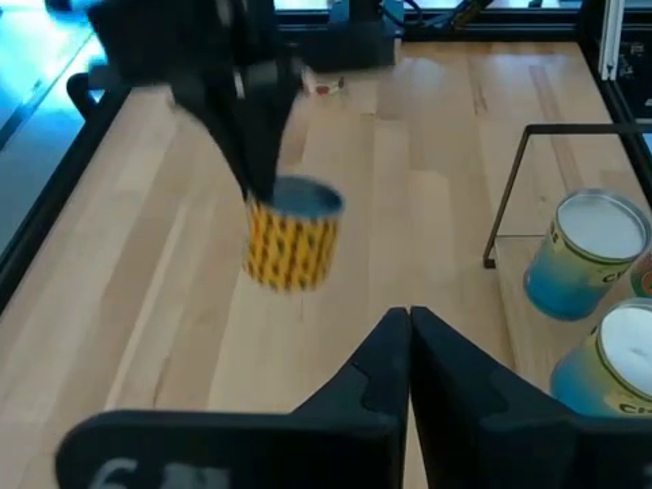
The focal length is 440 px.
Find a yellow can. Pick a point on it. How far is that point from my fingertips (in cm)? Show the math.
Where the fingertips would meet: at (404, 325), depth ≈ 11.0 cm
Yellow can: at (295, 222), depth ≈ 27.5 cm
Ahead = object depth - fingertip depth = 27.5 - 11.0 = 16.5 cm
Right of the fingertips ≈ -5.3 cm
Down from the fingertips ≈ -3.6 cm
Total distance = √(ahead² + right² + down²) = √(16.5² + (-5.3)² + (-3.6)²) = 17.7 cm
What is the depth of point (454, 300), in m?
0.45
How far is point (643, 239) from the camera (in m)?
0.32
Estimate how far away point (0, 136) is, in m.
1.96
